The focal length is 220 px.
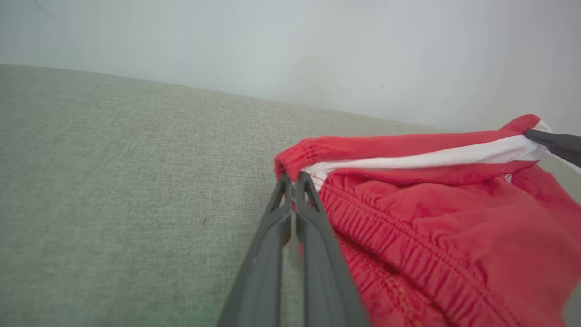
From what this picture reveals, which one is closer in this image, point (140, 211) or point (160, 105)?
point (140, 211)

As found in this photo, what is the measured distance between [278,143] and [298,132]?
3.3 centimetres

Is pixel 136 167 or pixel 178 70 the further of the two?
pixel 178 70

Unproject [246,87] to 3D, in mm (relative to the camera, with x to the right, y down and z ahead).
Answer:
(-78, -151, 384)

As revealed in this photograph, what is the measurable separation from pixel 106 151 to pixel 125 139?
0.01 meters

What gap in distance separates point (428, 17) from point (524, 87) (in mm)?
344

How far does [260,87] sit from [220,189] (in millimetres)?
305

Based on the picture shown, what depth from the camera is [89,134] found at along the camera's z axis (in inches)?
5.31

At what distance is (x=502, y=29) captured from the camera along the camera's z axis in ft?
1.25

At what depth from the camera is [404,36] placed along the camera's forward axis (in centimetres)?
37.1

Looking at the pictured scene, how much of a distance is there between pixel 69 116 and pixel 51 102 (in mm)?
26

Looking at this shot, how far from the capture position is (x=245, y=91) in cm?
38.8

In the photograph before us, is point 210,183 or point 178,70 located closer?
point 210,183

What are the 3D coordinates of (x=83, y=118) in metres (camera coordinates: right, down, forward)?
(-0.144, -0.038, 0.144)

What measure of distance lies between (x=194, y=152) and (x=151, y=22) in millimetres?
283

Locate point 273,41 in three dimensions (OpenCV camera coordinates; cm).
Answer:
(-2.7, -20.8, 34.2)

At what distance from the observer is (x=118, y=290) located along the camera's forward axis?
82mm

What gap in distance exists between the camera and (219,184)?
0.435 feet

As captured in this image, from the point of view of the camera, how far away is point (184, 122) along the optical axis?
6.71 inches

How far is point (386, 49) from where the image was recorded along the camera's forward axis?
0.38 meters

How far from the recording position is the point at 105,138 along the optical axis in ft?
0.45

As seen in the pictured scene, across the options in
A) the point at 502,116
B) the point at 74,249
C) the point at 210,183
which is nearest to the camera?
the point at 74,249

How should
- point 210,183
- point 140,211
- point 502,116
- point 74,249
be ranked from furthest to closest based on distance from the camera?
point 502,116 > point 210,183 > point 140,211 > point 74,249
